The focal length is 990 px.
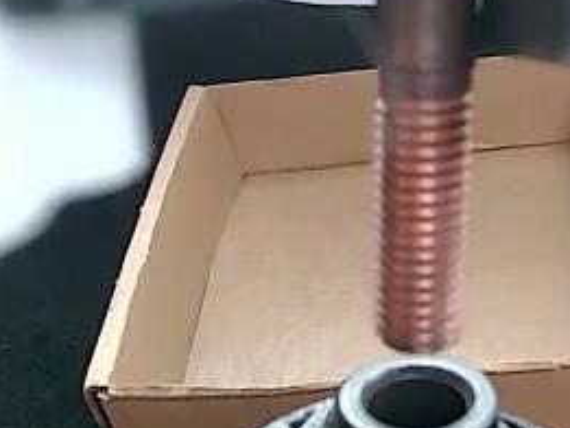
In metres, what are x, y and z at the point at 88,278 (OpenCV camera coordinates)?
(-0.069, 0.023, 0.370)

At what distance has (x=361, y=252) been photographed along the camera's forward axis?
344 millimetres

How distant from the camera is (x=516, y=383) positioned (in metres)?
0.239

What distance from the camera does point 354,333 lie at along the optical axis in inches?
12.28

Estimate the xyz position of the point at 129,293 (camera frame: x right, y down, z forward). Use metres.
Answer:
(-0.043, 0.022, 0.287)

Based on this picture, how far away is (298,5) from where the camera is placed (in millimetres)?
504

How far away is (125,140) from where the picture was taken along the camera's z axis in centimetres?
43.6

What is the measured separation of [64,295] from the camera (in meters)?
0.363

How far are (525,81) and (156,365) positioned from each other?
16.9 cm

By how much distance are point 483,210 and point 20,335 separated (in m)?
0.163

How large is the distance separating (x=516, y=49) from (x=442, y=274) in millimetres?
24

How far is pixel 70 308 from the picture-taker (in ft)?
1.175

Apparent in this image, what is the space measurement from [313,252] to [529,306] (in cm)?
8.1

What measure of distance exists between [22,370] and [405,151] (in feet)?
0.879

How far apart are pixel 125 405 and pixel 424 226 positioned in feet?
0.578

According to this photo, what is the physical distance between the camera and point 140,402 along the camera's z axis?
257 millimetres

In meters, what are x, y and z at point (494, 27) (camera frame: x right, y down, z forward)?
(0.019, -0.017, 0.090)

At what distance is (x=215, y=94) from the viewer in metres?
0.377
